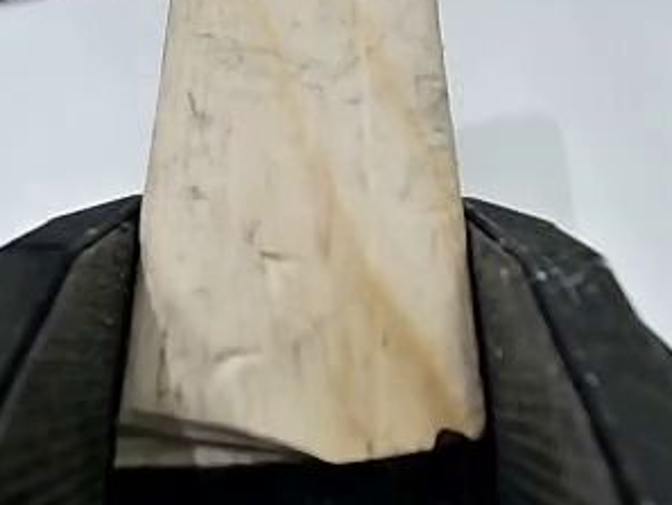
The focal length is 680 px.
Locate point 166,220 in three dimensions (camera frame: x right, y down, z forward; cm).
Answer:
(-2.1, -0.4, 8.5)

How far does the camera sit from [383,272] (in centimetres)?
8.1

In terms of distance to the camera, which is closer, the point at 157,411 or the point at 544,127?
the point at 157,411

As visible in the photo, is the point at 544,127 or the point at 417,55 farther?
the point at 544,127

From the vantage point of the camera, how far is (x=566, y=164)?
26.7cm

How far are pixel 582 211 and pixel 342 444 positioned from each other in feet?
0.648

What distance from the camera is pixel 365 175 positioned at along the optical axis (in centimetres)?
8.6

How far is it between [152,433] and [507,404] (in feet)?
0.128

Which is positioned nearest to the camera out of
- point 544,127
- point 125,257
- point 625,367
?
point 625,367

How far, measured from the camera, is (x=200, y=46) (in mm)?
95

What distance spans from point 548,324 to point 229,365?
0.035m

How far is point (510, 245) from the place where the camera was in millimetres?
75

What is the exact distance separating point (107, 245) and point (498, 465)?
0.161 feet

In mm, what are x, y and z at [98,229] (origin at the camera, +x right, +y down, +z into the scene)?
(-27, -3, 78)

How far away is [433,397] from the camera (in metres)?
0.077

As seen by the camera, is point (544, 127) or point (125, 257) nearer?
point (125, 257)

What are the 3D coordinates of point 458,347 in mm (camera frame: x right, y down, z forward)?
(14, 10, 79)

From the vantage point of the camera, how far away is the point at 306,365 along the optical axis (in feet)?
0.256

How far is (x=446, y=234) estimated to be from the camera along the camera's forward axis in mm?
83

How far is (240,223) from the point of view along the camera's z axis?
8.4cm

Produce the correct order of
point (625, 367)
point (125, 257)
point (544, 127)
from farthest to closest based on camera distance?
point (544, 127)
point (125, 257)
point (625, 367)

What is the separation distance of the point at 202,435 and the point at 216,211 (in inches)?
1.03
